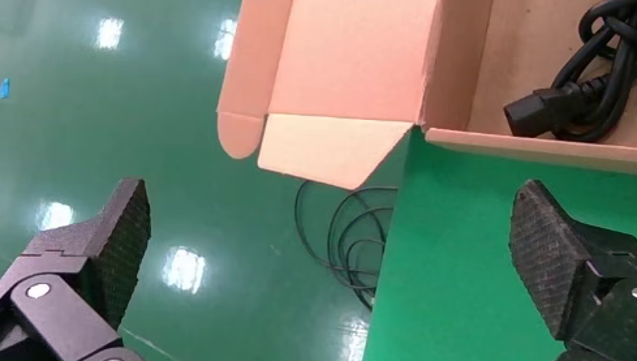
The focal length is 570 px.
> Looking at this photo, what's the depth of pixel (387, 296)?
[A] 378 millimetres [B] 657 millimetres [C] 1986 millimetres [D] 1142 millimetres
[A]
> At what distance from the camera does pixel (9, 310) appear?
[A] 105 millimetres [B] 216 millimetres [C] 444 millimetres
[A]
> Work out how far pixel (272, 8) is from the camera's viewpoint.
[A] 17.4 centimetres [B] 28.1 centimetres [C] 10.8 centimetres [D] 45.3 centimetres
[D]
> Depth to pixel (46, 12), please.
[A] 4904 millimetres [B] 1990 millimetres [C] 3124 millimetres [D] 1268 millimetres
[B]
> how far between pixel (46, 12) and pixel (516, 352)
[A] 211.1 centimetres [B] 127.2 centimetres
[A]
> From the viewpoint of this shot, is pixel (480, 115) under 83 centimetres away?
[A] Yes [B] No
[A]
